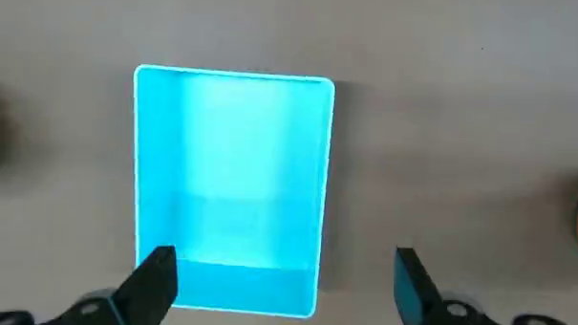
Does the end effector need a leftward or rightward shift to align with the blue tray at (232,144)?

Left.

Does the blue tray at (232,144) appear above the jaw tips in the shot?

Yes.

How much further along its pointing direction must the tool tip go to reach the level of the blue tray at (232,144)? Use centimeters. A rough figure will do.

40 cm.

